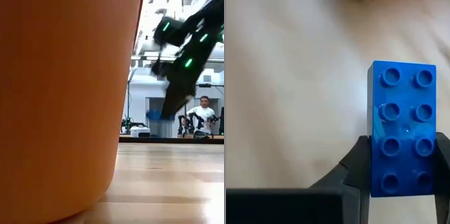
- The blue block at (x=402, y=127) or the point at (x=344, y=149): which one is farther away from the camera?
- The point at (x=344, y=149)
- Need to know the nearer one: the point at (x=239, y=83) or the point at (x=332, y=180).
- The point at (x=332, y=180)
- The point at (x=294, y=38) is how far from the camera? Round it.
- Around 20 centimeters
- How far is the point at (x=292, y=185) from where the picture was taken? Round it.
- Around 18 centimeters
